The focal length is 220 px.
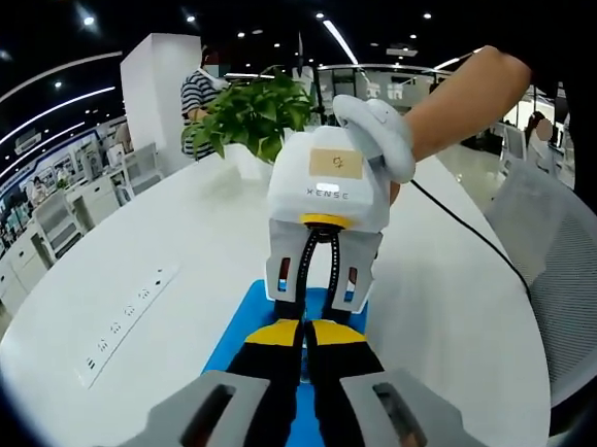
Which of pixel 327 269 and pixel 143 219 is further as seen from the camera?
pixel 143 219

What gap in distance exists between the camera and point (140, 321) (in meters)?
0.235

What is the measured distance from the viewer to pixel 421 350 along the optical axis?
17.5cm

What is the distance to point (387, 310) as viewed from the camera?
0.753 ft

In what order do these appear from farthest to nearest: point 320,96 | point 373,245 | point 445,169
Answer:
point 320,96
point 445,169
point 373,245

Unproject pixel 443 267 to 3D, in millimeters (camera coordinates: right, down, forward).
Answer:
(215, 66, 267)

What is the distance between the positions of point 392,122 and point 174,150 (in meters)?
3.139

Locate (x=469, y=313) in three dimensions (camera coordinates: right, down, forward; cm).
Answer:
(21.2, 11.3, 19.1)

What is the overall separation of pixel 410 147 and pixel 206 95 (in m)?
1.347

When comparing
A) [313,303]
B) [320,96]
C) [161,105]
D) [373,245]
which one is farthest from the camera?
[161,105]

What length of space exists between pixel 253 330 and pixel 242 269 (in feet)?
0.420

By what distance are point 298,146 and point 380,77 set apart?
615.2cm

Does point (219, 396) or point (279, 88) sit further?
point (279, 88)

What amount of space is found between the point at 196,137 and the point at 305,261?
0.498 metres

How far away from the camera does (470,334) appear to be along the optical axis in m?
0.168

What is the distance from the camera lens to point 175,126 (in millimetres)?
2444

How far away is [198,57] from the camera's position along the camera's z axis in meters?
2.444

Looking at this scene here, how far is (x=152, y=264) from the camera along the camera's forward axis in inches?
13.88

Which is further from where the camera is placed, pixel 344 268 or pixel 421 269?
pixel 421 269

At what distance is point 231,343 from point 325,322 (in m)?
0.120

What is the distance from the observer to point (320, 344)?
80 mm

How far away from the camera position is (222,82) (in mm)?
1081

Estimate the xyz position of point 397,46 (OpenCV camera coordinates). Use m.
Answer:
(2.297, -4.163, 3.444)
